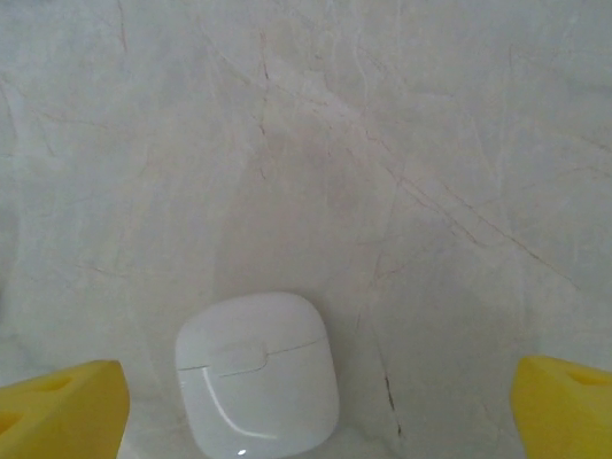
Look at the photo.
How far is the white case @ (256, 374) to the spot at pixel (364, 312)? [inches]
1.5 inches.
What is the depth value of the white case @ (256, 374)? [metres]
0.125 metres.
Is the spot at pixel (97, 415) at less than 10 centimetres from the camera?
Yes.
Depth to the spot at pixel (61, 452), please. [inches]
2.9 inches.
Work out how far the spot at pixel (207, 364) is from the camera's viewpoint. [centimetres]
12.9 centimetres.
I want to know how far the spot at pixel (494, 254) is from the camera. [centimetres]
13.1 centimetres.
